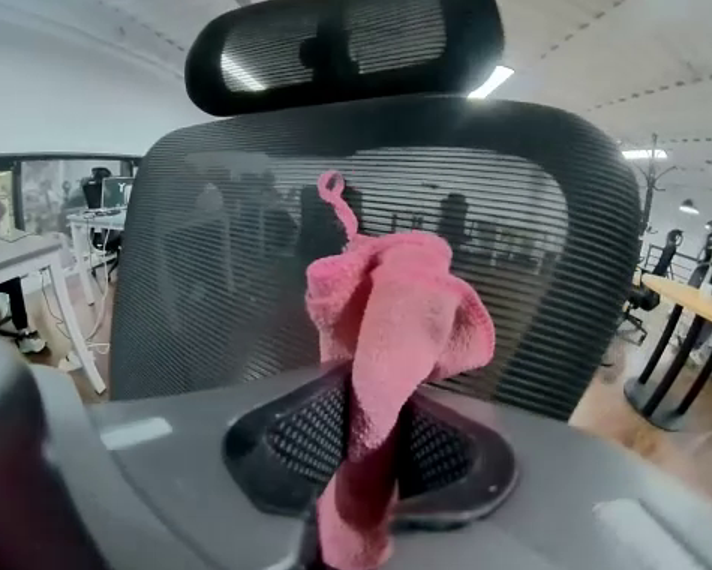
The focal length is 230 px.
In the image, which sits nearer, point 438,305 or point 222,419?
point 222,419

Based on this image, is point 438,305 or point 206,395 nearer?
point 206,395

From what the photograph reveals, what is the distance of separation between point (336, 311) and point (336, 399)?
40 millimetres

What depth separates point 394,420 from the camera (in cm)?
8.6

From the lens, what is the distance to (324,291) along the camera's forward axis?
108 millimetres

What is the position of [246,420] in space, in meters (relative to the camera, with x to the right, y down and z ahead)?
(-0.029, 0.036, 0.054)

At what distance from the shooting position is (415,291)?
3.34 inches

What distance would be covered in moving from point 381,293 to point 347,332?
3.2cm

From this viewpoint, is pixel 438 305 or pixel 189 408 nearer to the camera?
pixel 189 408

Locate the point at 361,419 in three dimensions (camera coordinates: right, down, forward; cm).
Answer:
(0.2, 5.5, 8.7)

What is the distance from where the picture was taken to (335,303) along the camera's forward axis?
108 mm

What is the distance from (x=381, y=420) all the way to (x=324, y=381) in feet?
0.092

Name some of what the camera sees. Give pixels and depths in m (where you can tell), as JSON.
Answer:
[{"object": "pink cloth", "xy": [399, 317], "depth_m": 0.084}, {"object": "loop tag", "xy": [333, 191]}, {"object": "headrest", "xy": [348, 23]}]

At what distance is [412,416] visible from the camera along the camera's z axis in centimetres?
8.2

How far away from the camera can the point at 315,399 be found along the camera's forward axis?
0.074m

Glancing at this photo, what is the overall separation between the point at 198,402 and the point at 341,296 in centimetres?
7.0

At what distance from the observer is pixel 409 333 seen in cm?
8.3

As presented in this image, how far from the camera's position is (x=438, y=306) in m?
0.083
